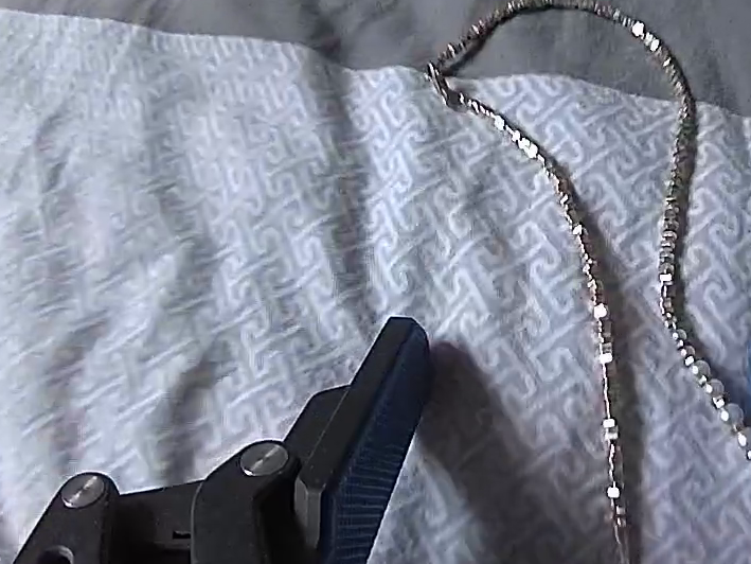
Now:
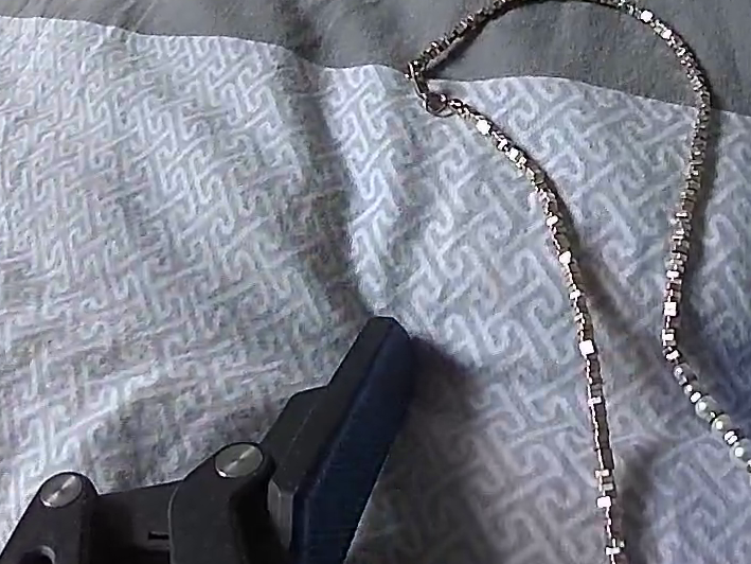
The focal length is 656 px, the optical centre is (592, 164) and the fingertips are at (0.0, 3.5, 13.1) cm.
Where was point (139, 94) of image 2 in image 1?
[172, 97]
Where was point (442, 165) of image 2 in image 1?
[455, 146]
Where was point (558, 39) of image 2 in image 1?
[560, 43]
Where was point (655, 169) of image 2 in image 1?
[646, 154]
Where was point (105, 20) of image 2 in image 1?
[129, 19]
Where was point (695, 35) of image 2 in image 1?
[681, 45]
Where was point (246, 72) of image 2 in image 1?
[273, 72]
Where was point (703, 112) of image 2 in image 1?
[685, 114]
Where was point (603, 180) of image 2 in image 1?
[599, 163]
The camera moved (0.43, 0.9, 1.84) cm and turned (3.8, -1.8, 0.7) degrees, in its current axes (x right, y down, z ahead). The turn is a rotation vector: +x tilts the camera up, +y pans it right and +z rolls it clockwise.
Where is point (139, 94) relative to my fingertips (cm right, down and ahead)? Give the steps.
Same point in image 1: (172, 97)
Lens distortion: too large to triangulate
Estimated depth ≈ 13.0 cm
Right of the camera ≈ -11.0 cm
Down from the camera ≈ -1.7 cm
Offset = (right, down, depth) - fingertips = (-11.0, -1.7, 13.0) - (0.0, 3.5, 13.1) = (-11.0, -5.2, -0.1) cm
Is that point where the fingertips would close? no
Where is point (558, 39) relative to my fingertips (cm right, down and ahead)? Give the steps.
Same point in image 1: (560, 43)
Lens distortion: small
With the camera's turn undone = (560, 43) rotated by (-3.8, 1.8, -0.7) degrees = (580, 88)
Disparity in y = 88 - 39 = 49 px
Pixels from centre = 88 - 164 = -76 px
Depth = (focal length × move down - pixels from centre × move ahead) / disparity = (656 × 0.9 - (-76) × 1.84) / 49 = (590.4 - (-139.84)) / 49 = 730.24 / 49 = 14.9 cm
Right of the camera = (x - centre x) × depth / focal length = (558 - 592) × 14.9 / 656 = -0.8 cm
Down from the camera = (y - centre y) × depth / focal length = (39 - 164) × 14.9 / 656 = -2.8 cm
Offset = (right, down, depth) - fingertips = (-0.8, -2.8, 14.9) - (0.0, 3.5, 13.1) = (-0.8, -6.3, 1.8) cm
Is that point where the fingertips would close? no
